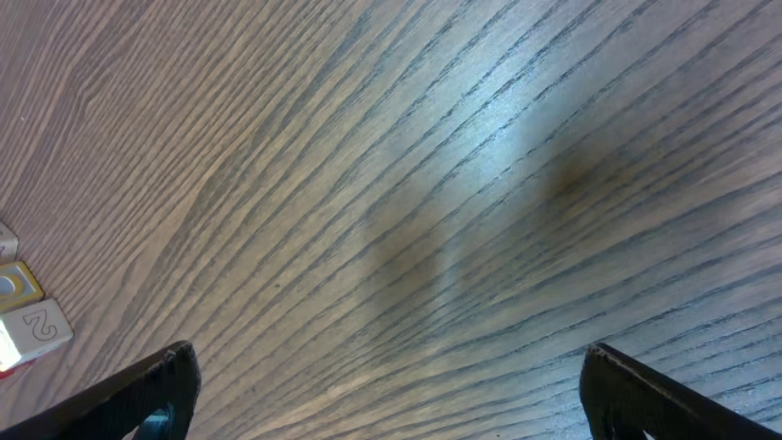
You're trying to reach the block seen at (37,330). Move left or right?
left

How far does the hand need to go straight ahead to be even with the block seen at (37,330) in m?
0.124

